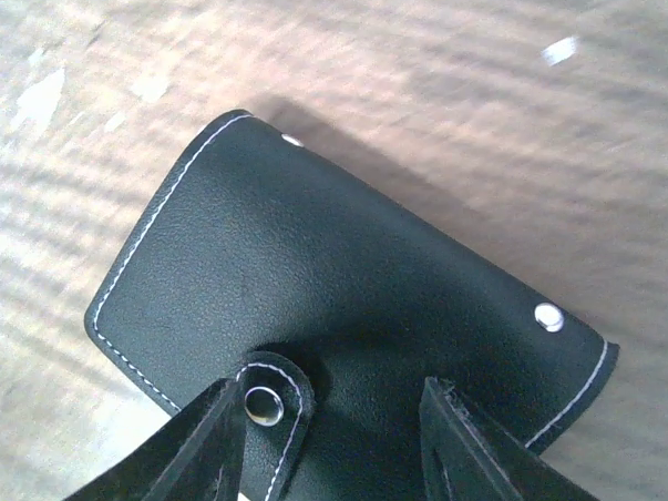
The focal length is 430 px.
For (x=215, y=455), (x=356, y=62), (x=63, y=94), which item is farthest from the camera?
(x=63, y=94)

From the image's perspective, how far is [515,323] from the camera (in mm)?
89

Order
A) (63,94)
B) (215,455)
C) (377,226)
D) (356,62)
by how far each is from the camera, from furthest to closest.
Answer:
(63,94) → (356,62) → (377,226) → (215,455)

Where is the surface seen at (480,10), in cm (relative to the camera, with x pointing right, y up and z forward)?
(3.8, 6.2, 11.1)

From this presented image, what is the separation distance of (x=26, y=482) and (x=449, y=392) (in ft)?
0.48

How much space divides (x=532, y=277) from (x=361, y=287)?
0.04 meters

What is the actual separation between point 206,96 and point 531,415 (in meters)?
0.12

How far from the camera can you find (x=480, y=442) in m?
0.06

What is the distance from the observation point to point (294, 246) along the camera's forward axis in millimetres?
97

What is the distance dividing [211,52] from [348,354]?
0.10 meters

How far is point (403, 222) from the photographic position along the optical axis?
0.10m

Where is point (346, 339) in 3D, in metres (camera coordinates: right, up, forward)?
(0.003, -0.019, 0.095)

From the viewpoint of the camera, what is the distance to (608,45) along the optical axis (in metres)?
0.10

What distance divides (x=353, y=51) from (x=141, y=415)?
0.12 m

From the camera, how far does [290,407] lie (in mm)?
95

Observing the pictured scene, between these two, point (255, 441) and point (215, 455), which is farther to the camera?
point (255, 441)

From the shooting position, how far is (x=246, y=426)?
0.320 ft

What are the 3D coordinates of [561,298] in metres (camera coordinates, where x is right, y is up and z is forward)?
(0.055, -0.012, 0.106)

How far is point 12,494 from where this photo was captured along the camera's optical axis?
0.468ft

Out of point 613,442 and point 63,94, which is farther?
point 63,94

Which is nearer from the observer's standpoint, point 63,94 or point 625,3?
point 625,3

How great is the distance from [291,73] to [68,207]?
0.281 feet

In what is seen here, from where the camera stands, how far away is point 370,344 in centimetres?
9.4
